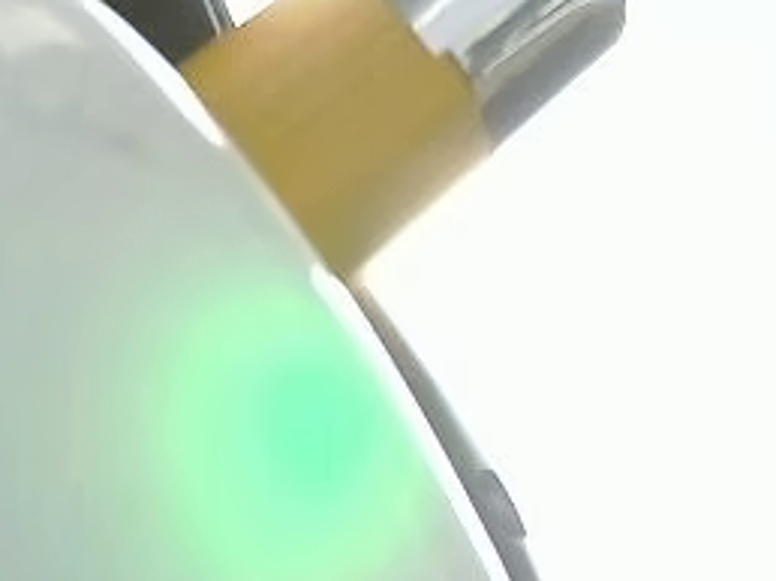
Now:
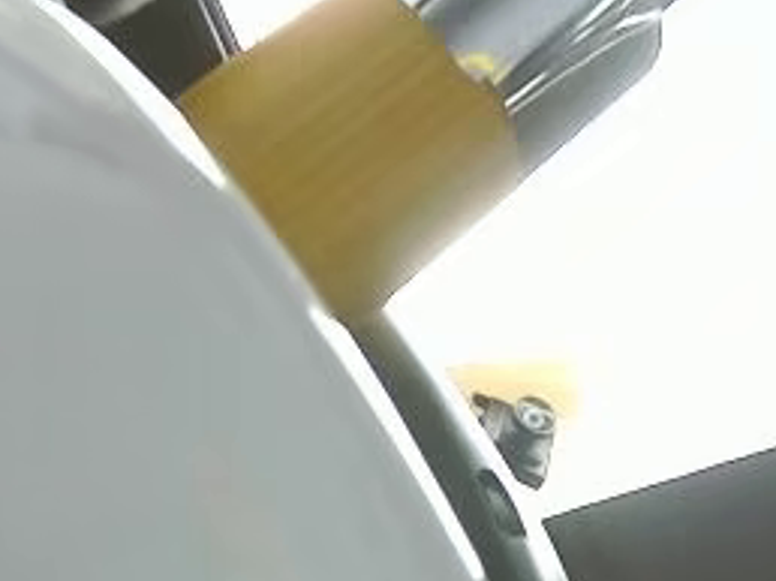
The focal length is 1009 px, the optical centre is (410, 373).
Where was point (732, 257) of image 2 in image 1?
out of view
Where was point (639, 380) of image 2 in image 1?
out of view
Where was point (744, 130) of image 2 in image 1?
out of view
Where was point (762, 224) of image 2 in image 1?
out of view
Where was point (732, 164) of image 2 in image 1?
out of view
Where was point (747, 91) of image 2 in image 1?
out of view
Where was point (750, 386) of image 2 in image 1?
out of view
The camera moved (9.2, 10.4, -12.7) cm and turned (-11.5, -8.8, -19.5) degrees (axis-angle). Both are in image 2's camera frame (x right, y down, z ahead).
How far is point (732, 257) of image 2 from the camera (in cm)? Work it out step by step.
Match in image 1: out of view, so can't triangulate
Estimated depth ≈ 63.7 cm
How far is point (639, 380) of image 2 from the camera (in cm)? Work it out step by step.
Match in image 1: out of view, so can't triangulate
Estimated depth ≈ 70.5 cm
